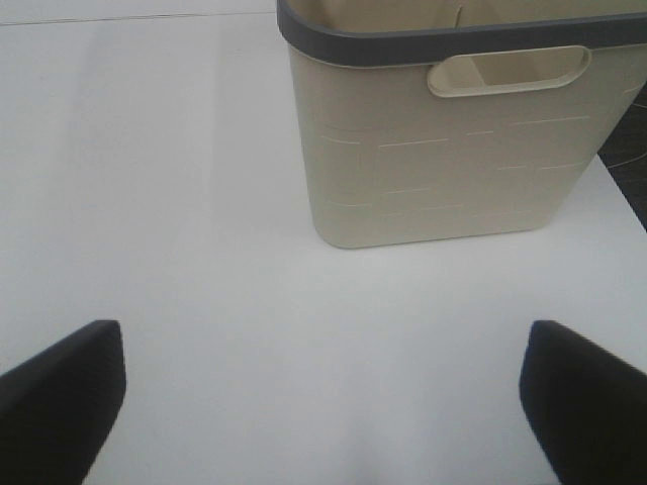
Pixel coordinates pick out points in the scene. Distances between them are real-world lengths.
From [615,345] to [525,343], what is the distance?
0.07m

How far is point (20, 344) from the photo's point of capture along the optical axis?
1.244ft

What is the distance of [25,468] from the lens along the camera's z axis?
8.3 centimetres

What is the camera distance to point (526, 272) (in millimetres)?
417

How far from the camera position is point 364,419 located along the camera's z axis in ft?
1.13

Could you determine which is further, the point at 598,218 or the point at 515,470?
the point at 598,218

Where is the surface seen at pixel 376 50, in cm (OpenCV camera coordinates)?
(2.7, -8.8, 25.4)

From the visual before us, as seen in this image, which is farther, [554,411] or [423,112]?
[423,112]

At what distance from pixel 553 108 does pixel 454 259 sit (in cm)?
15.1

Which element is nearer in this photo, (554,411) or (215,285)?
(554,411)

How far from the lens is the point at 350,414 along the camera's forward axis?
34.6 centimetres

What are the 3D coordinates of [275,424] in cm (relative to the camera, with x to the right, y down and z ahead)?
(-3.2, 13.4, 34.2)

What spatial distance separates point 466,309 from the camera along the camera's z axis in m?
0.40

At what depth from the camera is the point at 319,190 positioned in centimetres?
37.7

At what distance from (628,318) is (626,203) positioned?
0.12 metres

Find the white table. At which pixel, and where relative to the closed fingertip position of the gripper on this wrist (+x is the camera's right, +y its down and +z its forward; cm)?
[203, 203], offset (-11.0, -5.1, 34.5)

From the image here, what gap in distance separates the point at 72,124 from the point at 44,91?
73 mm

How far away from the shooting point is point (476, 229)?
42.8 cm
